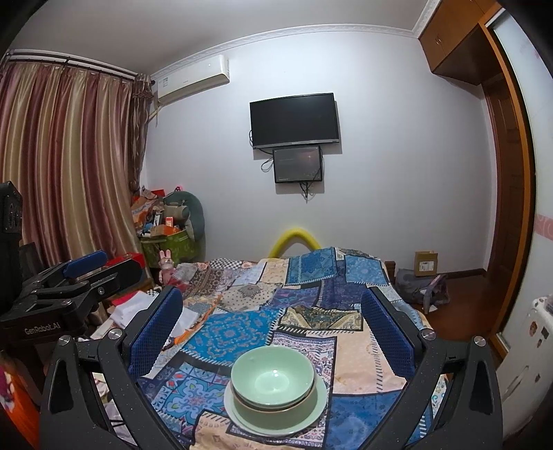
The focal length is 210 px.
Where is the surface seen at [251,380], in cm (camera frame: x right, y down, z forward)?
(-3.8, 29.0, 33.9)

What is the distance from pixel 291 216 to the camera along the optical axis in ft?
6.104

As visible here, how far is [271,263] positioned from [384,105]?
1.606 meters

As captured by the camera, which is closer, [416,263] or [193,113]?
[416,263]

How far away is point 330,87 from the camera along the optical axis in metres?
1.501

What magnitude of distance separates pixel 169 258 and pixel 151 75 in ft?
7.588

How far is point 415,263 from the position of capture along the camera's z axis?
54.82 inches

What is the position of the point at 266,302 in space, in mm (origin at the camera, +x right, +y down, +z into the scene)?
(-14, 284, 808)

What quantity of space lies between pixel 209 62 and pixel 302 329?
2278 mm

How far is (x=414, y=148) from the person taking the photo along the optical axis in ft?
4.714

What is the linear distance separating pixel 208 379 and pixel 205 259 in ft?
6.078

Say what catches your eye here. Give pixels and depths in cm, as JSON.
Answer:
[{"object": "patchwork cloth", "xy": [311, 312], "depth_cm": 60.8}]

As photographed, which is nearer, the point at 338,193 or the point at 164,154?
the point at 338,193

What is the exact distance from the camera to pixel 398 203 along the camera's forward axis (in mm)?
1587

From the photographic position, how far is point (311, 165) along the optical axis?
1645 mm

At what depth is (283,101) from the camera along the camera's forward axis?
157.1 cm

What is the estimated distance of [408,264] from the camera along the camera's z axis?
1.670 meters

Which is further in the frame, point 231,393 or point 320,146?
point 320,146
